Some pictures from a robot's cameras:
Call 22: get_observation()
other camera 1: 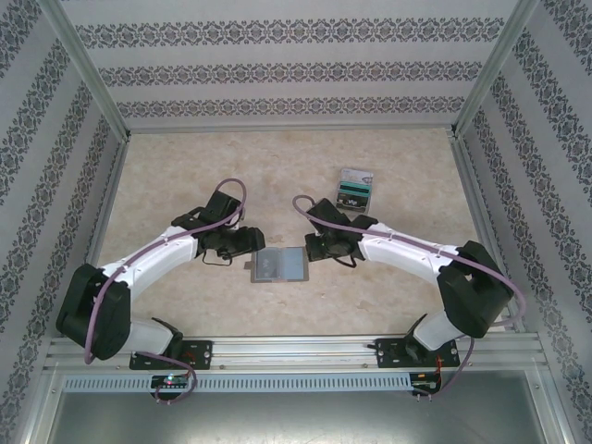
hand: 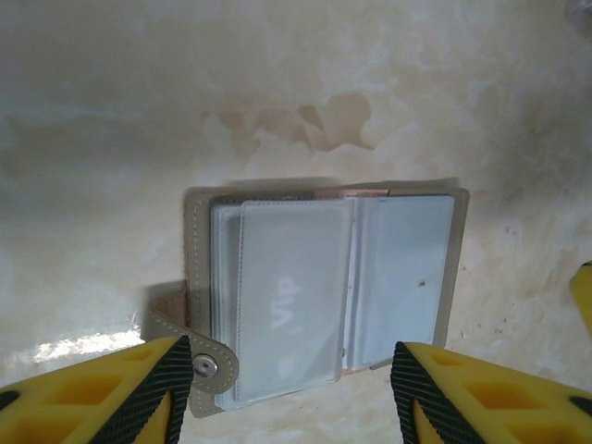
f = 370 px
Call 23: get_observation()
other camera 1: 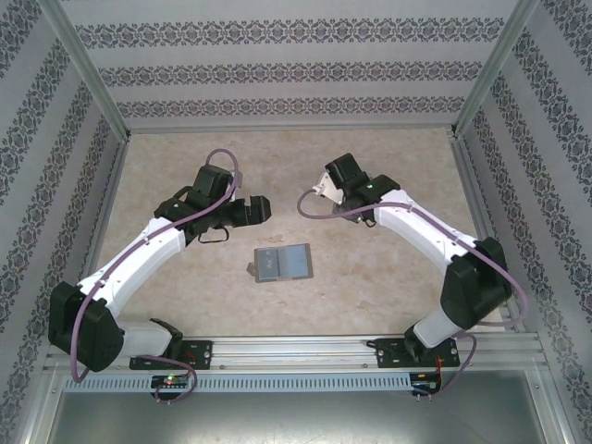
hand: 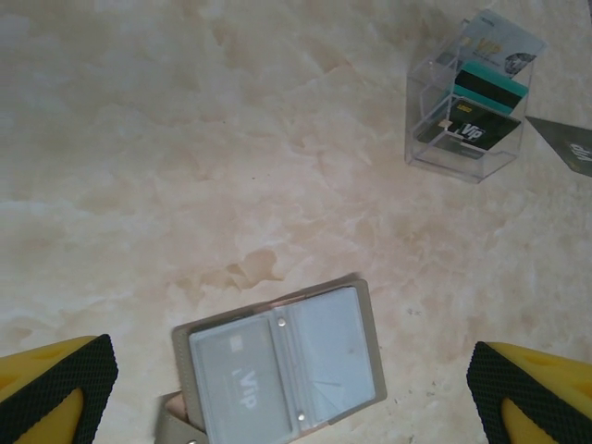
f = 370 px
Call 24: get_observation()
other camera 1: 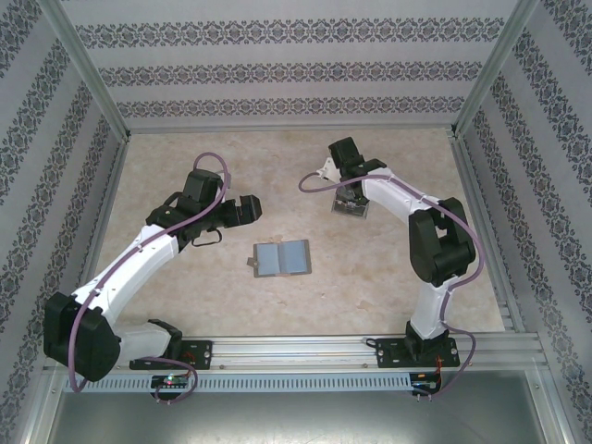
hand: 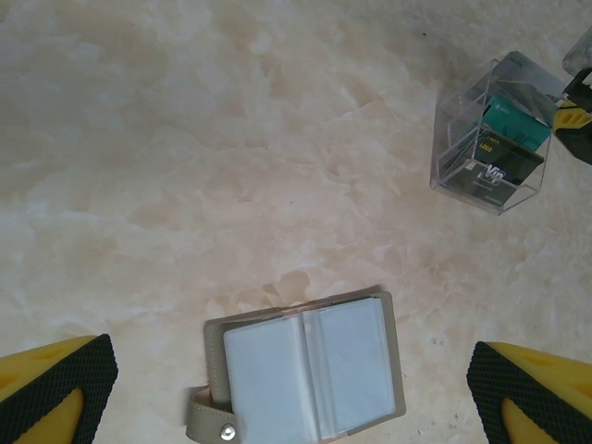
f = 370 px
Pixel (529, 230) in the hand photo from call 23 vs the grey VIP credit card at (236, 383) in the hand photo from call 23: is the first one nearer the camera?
No
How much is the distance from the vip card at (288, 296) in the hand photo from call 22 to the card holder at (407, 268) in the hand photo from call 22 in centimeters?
Approximately 7.4 centimetres.
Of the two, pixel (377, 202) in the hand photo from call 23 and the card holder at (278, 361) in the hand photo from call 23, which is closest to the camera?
The closer one is the card holder at (278, 361) in the hand photo from call 23.
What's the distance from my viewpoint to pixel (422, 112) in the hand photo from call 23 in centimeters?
It's roughly 34.9 centimetres from the lens.
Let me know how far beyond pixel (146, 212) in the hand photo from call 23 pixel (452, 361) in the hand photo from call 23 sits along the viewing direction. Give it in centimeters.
Close to 10.6 centimetres.
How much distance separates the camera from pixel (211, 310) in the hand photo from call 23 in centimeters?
Estimated at 25.5 centimetres.
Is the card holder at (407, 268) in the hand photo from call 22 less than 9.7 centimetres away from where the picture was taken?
No
